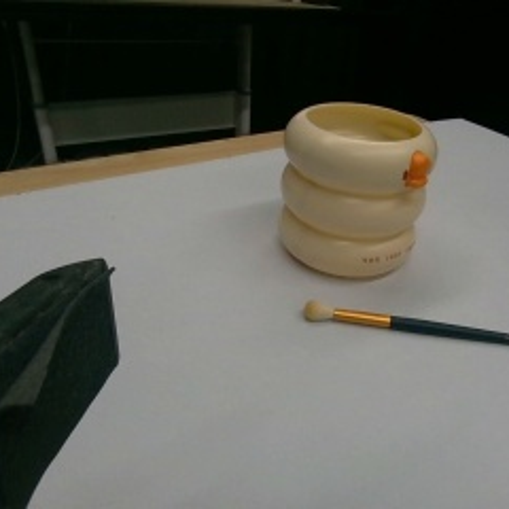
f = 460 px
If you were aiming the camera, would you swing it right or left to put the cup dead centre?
right
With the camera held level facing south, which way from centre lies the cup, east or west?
west
